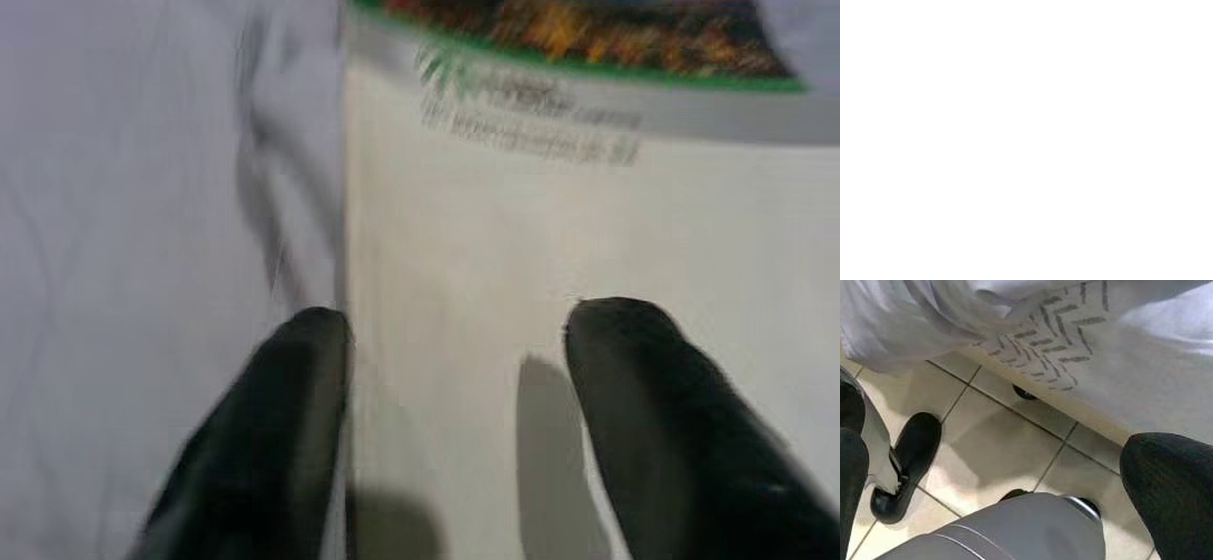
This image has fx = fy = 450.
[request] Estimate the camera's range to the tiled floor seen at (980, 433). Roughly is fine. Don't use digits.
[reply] seventy-six centimetres
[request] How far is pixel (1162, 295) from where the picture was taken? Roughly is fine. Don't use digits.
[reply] twenty-nine centimetres
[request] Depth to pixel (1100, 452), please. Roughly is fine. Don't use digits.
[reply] seventy-two centimetres
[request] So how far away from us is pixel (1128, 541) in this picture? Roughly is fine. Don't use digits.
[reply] sixty-eight centimetres
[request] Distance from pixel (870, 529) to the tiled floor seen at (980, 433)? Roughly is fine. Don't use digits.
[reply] twenty-five centimetres
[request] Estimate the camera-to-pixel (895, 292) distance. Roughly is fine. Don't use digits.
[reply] thirty-two centimetres
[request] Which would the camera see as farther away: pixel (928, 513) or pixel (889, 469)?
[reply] pixel (928, 513)
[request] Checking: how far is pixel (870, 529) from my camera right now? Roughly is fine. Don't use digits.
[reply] seventy-four centimetres
